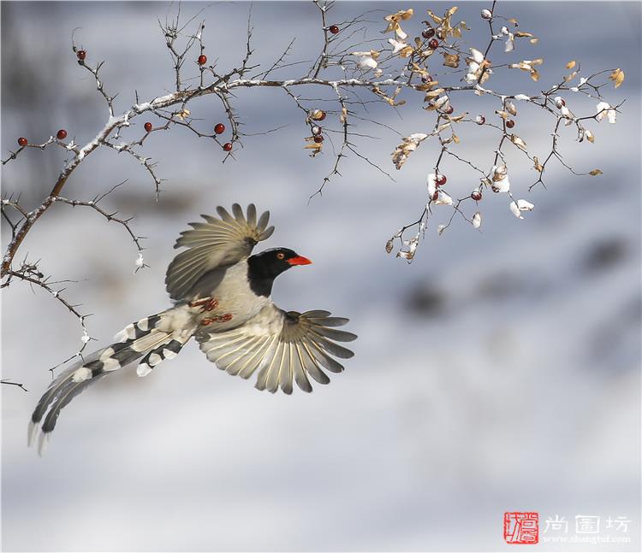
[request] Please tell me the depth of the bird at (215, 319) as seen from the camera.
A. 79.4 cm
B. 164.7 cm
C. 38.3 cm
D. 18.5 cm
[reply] B.
